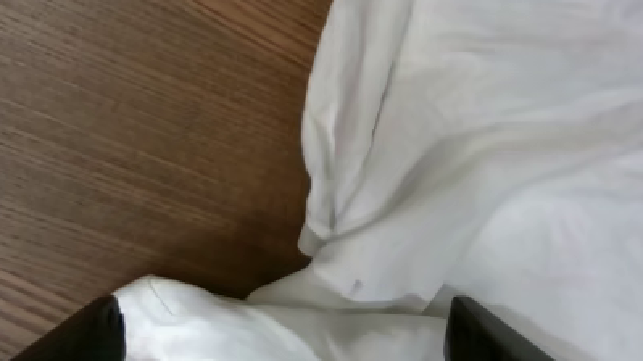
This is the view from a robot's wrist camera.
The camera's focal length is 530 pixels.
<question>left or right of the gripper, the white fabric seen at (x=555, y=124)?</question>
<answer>Right</answer>
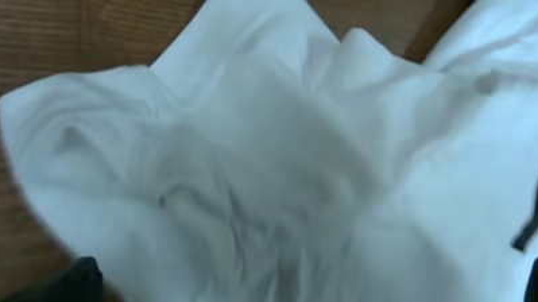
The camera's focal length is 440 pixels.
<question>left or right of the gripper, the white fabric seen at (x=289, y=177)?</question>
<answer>Left</answer>
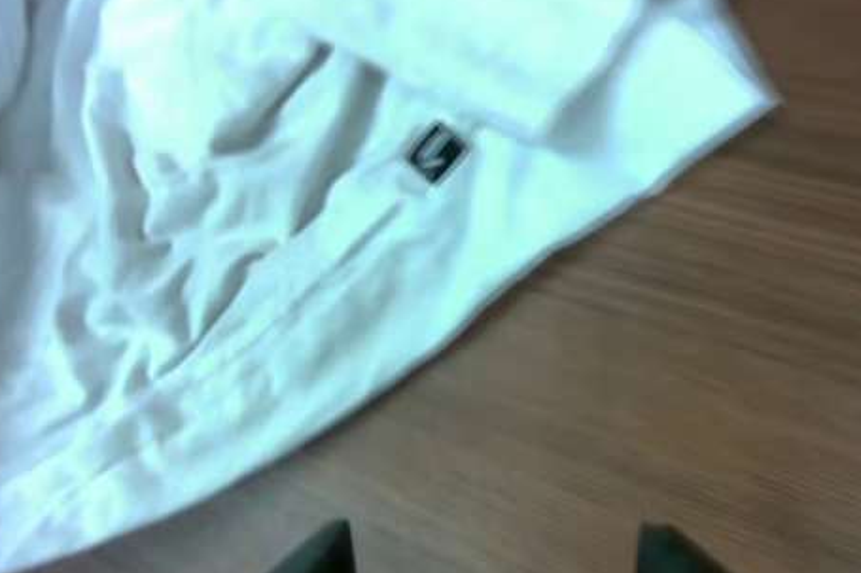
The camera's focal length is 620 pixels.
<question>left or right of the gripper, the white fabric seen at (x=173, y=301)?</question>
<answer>Left</answer>
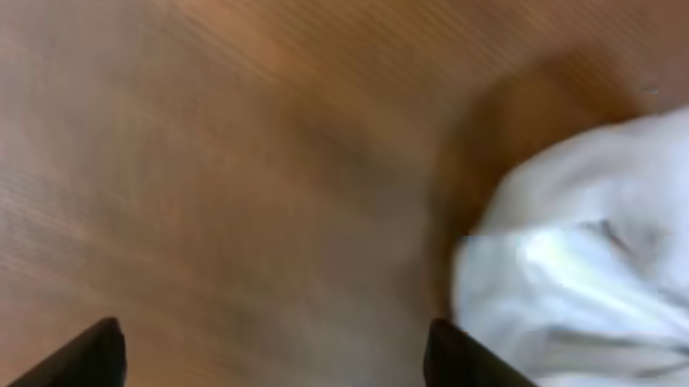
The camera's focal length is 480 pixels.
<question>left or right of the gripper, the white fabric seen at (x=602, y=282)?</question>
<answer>Right</answer>
